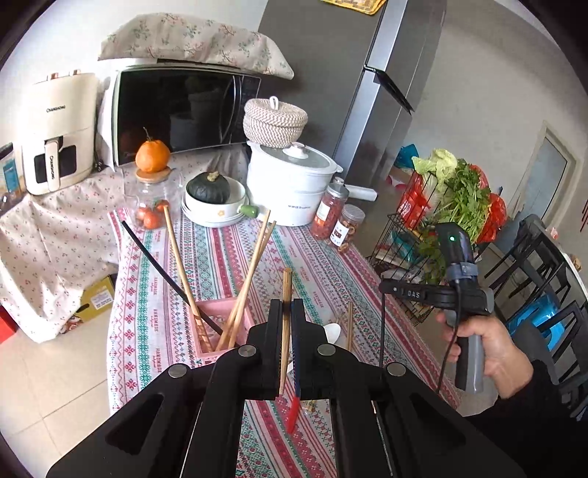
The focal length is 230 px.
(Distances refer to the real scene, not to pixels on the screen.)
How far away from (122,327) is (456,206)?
0.646 meters

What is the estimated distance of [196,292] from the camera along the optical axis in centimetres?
38.3

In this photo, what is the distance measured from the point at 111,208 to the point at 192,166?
0.294 m

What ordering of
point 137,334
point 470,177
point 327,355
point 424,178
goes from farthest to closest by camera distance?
point 424,178
point 470,177
point 137,334
point 327,355

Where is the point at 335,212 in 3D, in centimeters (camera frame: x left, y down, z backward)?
(-12.1, -8.9, -55.4)

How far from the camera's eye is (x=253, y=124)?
1.650 feet

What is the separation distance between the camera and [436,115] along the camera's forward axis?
2072 millimetres

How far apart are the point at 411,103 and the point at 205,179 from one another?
1228 mm

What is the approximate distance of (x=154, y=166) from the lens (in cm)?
39.9

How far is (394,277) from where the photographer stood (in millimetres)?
673

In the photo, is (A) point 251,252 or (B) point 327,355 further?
(A) point 251,252

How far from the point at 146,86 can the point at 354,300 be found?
0.691 meters

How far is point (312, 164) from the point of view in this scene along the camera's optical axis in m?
0.535

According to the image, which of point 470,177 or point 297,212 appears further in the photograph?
point 297,212

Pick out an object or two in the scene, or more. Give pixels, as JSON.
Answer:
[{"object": "pink basket", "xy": [209, 331]}, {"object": "wooden chopstick", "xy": [286, 294]}]

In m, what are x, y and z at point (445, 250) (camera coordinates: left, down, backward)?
(-0.187, 0.003, -0.220)

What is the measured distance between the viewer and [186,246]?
0.458 metres

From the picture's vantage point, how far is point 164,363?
0.268m
